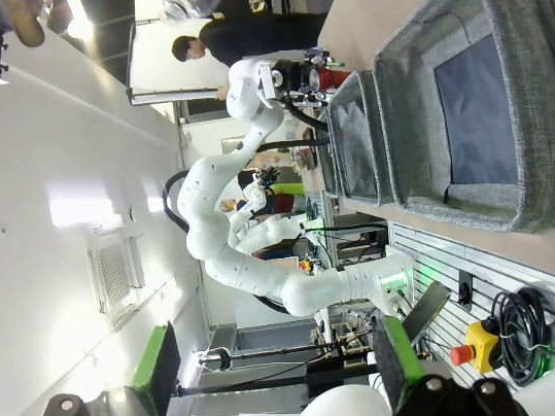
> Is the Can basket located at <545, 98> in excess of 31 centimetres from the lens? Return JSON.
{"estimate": false}
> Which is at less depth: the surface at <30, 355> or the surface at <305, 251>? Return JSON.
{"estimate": "surface at <30, 355>"}
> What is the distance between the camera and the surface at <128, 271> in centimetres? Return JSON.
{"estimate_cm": 341.5}
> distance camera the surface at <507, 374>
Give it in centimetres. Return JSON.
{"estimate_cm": 55.3}
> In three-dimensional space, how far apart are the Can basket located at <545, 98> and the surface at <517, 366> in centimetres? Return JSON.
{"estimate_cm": 48.3}
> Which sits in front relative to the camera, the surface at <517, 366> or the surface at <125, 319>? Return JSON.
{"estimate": "surface at <517, 366>"}
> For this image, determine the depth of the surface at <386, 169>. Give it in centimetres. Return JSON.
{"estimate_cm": 54.3}
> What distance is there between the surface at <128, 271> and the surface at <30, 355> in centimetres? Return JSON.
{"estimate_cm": 173.6}
